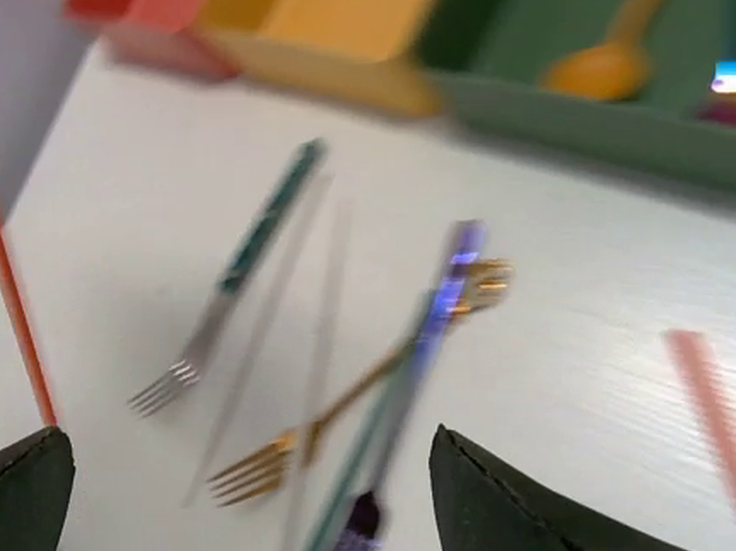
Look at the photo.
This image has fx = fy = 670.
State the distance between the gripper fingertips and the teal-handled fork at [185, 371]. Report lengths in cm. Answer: Close to 31.9 centimetres.
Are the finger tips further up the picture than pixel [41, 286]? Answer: No.
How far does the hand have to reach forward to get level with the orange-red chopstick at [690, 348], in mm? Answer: Roughly 111 millimetres.
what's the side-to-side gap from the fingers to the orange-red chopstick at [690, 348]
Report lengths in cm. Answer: Close to 18.6 centimetres to the right.
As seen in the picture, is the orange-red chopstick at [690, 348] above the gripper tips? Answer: Yes.
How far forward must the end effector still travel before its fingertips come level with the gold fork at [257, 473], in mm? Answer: Roughly 128 millimetres.
